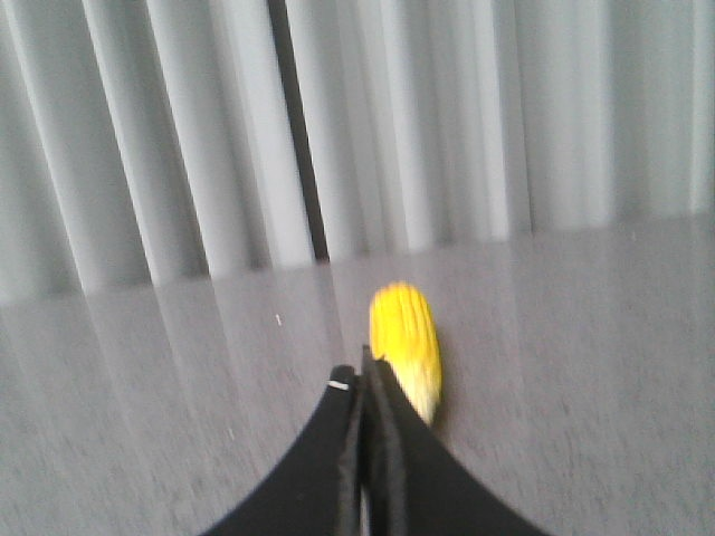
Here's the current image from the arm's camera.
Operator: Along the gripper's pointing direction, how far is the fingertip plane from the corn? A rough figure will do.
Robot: about 9 inches
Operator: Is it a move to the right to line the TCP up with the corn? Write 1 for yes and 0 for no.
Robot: 1
